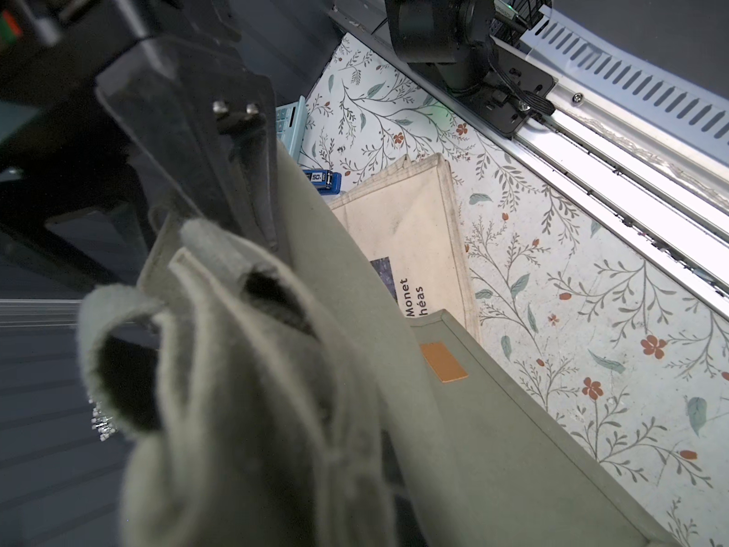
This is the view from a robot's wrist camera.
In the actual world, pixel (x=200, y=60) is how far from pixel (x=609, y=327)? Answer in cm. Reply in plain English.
Pixel (x=609, y=327) lies at a distance from pixel (x=200, y=60) of about 37.4 centimetres.
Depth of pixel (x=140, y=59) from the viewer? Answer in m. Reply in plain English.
The depth of pixel (x=140, y=59) is 0.070 metres.
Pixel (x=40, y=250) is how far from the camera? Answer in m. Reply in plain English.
The camera sees pixel (x=40, y=250) at a depth of 0.102 metres.
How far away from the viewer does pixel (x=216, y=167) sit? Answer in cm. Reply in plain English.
Measured from the camera, pixel (x=216, y=167) is 8.8 centimetres away.
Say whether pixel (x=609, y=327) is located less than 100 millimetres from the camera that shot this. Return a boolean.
False
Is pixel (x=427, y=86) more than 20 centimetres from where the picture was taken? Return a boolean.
True
